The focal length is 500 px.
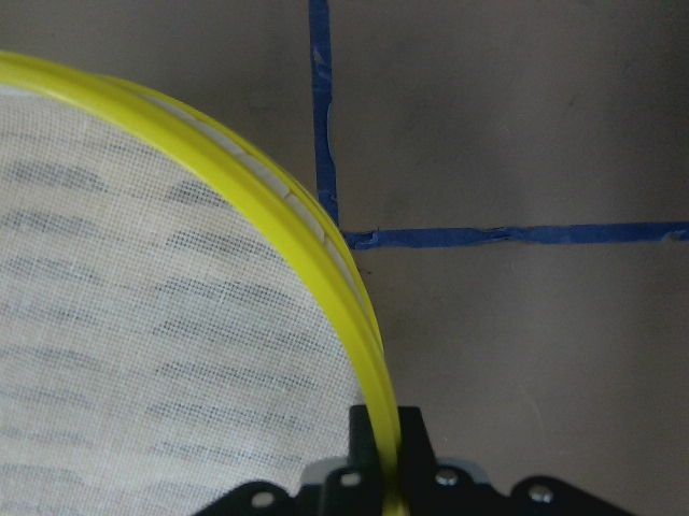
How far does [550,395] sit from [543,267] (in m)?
0.072

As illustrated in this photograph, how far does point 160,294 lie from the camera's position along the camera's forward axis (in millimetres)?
160

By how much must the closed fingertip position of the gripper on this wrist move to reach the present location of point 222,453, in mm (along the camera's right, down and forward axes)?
(-54, 9, 11)

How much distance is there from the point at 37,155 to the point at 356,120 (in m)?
0.149

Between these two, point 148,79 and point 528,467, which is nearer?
point 148,79

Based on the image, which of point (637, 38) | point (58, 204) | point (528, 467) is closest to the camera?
point (58, 204)

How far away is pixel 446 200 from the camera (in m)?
0.259

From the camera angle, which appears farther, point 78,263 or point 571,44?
point 571,44

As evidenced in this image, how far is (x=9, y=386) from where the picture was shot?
0.560 feet

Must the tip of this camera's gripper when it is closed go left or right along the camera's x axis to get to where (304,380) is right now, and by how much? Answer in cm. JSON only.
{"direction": "left", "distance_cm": 2.5}

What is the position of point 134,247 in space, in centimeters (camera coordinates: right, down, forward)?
(-6.6, -0.3, 15.6)

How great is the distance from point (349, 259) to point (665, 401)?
22.8 cm

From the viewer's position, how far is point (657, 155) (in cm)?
25.2

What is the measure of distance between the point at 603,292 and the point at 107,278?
23.6 centimetres

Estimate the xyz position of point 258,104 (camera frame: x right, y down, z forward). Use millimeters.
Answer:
(-45, -78, 254)

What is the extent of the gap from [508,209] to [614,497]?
176 millimetres

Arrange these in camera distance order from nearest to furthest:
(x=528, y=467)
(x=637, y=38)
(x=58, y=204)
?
(x=58, y=204)
(x=637, y=38)
(x=528, y=467)

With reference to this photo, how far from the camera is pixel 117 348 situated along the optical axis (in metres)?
0.167

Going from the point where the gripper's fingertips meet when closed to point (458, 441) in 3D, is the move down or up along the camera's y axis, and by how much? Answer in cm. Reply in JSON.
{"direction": "down", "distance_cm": 4.5}

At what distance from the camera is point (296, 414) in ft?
0.536

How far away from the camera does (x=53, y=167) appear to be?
0.148m

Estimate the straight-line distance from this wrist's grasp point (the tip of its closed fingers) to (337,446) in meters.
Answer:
0.015

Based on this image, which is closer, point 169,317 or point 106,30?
point 169,317

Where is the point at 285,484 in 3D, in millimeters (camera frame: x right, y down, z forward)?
(-21, 77, 169)

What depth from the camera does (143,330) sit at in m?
0.165

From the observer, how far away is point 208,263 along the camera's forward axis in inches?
6.10

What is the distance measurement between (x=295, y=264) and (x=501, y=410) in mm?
203
